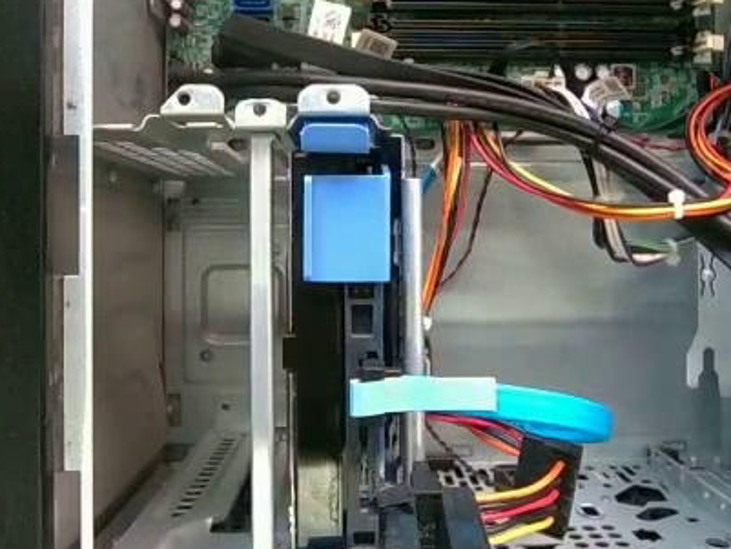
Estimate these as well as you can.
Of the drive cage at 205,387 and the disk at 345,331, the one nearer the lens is the disk.
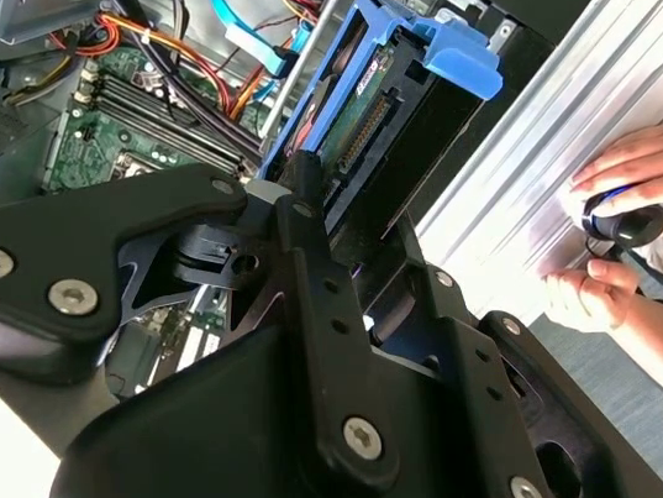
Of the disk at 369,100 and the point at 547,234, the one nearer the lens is the disk at 369,100.
